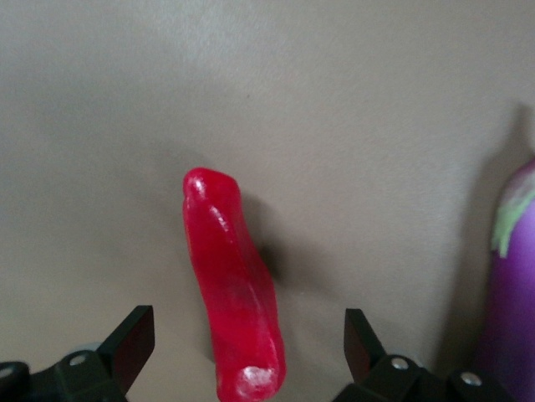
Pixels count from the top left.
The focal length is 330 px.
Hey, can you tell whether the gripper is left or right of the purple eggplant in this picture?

left

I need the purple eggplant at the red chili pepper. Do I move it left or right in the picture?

left

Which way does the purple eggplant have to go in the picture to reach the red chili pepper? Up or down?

up

